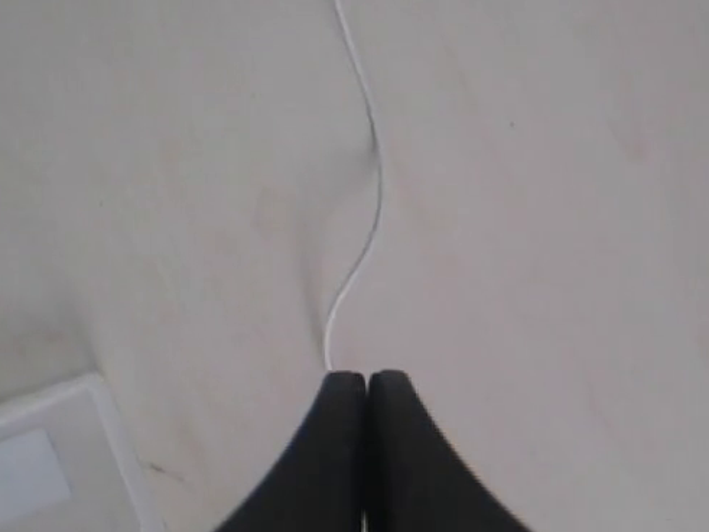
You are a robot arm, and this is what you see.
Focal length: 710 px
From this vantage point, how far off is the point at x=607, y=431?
25.1 centimetres or so.
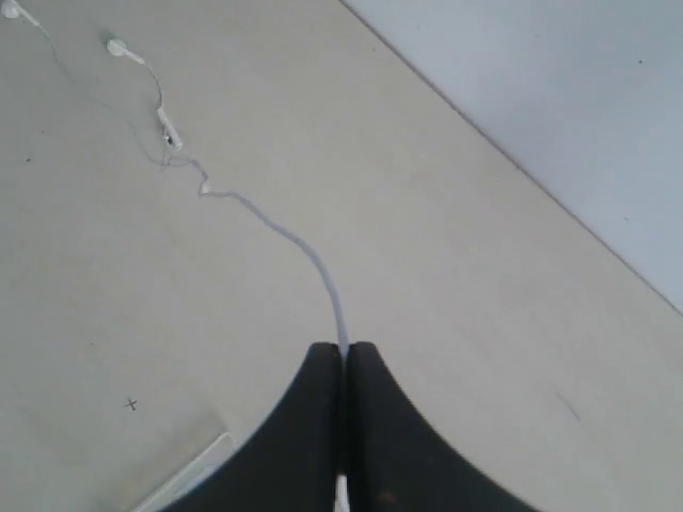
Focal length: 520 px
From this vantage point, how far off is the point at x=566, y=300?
46.3 centimetres or so.
